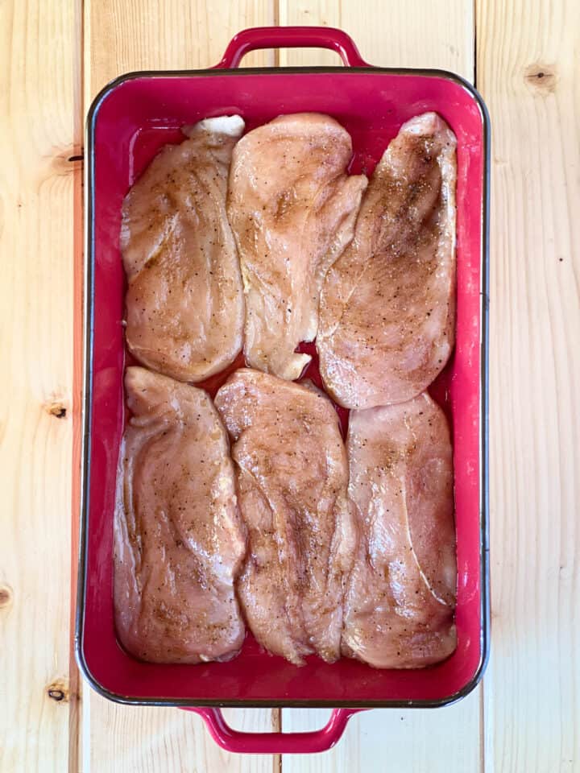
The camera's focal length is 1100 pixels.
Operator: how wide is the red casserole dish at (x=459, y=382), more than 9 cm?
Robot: Yep.
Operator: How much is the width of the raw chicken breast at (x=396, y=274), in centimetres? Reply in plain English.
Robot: For the raw chicken breast at (x=396, y=274), the width is 7.1 cm.
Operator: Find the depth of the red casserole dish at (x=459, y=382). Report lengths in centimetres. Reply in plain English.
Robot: The range from the camera to the red casserole dish at (x=459, y=382) is 63.2 cm.
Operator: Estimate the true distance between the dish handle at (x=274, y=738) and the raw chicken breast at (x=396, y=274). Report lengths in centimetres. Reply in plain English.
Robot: Taking depth into account, the dish handle at (x=274, y=738) and the raw chicken breast at (x=396, y=274) are 27.1 cm apart.
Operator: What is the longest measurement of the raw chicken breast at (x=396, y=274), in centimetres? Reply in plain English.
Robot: The true length of the raw chicken breast at (x=396, y=274), not its pixel size, is 17.6 cm.
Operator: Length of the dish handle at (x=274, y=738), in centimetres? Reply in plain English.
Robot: From one end to the other, the dish handle at (x=274, y=738) is roughly 8.7 cm.
